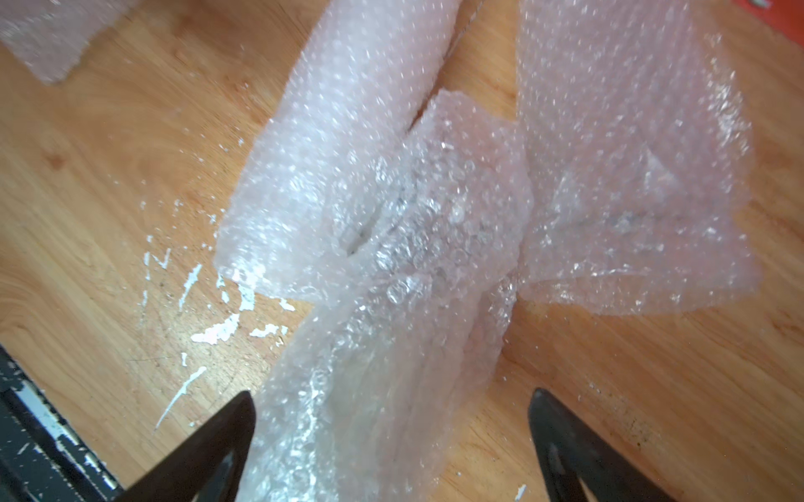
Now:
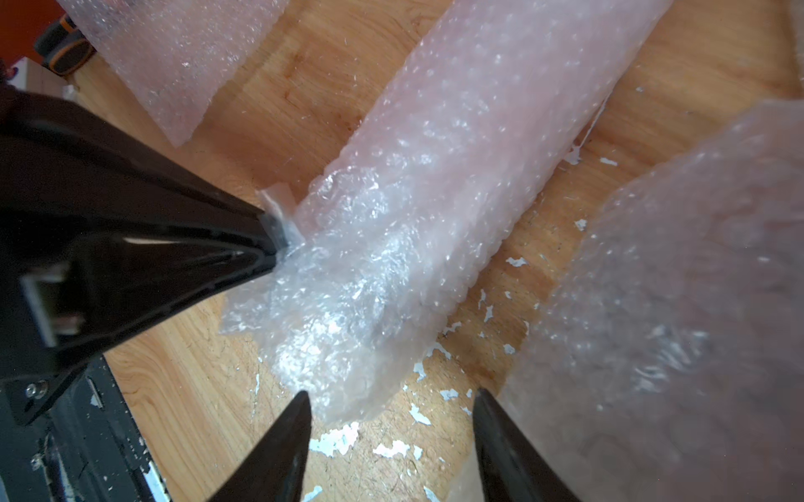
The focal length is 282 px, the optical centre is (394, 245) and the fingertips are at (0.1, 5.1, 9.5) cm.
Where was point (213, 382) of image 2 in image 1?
[97, 302]
